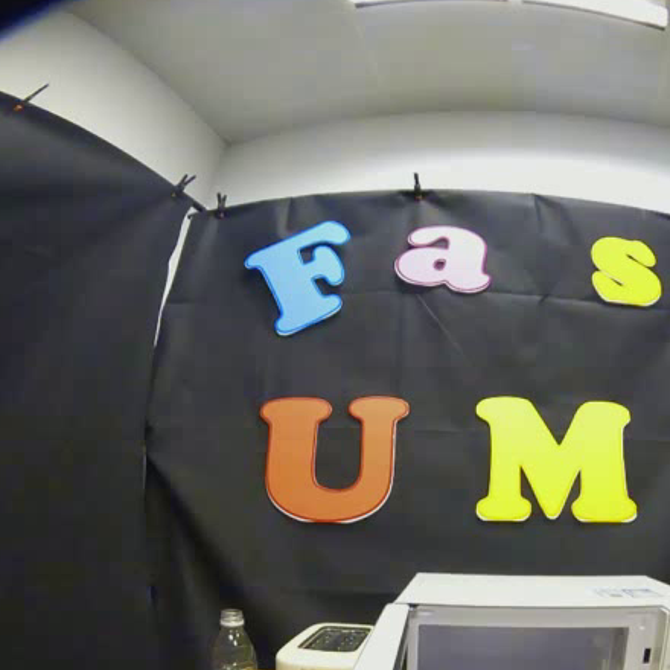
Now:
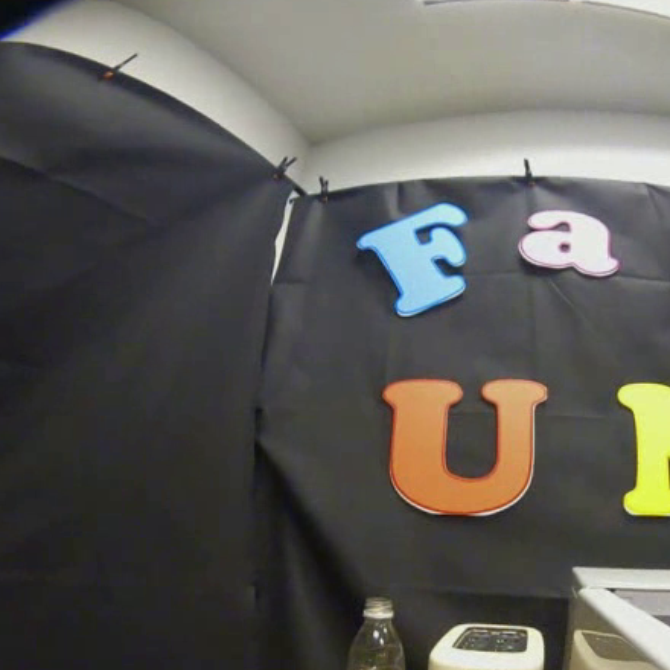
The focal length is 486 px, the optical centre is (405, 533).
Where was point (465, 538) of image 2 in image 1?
[332, 543]
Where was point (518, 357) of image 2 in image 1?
[385, 374]
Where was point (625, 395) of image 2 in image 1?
[483, 408]
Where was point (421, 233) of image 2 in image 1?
[304, 252]
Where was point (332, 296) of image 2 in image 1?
[219, 315]
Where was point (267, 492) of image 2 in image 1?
[158, 504]
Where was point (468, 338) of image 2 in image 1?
[340, 357]
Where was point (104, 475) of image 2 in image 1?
[17, 500]
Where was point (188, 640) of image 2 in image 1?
[97, 639]
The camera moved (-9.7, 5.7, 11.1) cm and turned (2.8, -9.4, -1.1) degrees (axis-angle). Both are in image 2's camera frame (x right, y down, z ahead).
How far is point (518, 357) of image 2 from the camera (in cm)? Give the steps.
In image 1: (385, 374)
Lens distortion: too large to triangulate
Depth ≈ 86.4 cm
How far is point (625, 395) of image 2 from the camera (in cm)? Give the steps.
In image 1: (483, 408)
Lens distortion: too large to triangulate
Depth ≈ 81.6 cm
